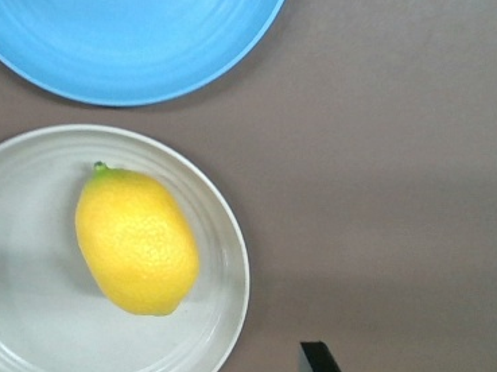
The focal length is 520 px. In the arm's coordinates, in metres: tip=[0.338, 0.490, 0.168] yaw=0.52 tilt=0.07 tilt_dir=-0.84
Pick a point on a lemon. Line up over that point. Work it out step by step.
Lemon: pixel (136, 241)
Going straight down, the gripper lands at: (155, 237)
Error right in the picture ≈ -0.010 m
Error up in the picture ≈ -0.003 m
Picture right, in the arm's axes = (cos(yaw), sin(yaw)) = (cos(0.52), sin(0.52)) = (0.868, 0.497)
Picture up, in the arm's axes = (-sin(yaw), cos(yaw)) = (-0.497, 0.868)
Move = error right * picture right + error up * picture up = -0.010 * (0.868, 0.497) + (-0.003) * (-0.497, 0.868) = (-0.007, -0.008) m
New position = tip + move = (0.338, 0.490) + (-0.007, -0.008) = (0.331, 0.482) m
Distance to move = sqrt((-0.007)^2 + (-0.008)^2) = 0.011 m
Already lined up (within 0.02 m)? 0.011 < 0.02, so yes
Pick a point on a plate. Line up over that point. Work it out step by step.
Plate: pixel (3, 301)
Going straight down, the gripper lands at: (155, 237)
Error right in the picture ≈ -0.100 m
Error up in the picture ≈ -0.059 m
Picture right, in the arm's axes = (cos(yaw), sin(yaw)) = (cos(0.52), sin(0.52)) = (0.868, 0.497)
Picture up, in the arm's axes = (-sin(yaw), cos(yaw)) = (-0.497, 0.868)
Move = error right * picture right + error up * picture up = -0.100 * (0.868, 0.497) + (-0.059) * (-0.497, 0.868) = (-0.057, -0.101) m
New position = tip + move = (0.338, 0.490) + (-0.057, -0.101) = (0.281, 0.389) m
Distance to move = sqrt((-0.057)^2 + (-0.101)^2) = 0.116 m
Already lined up (within 0.02 m)? 0.116 >= 0.02, so no
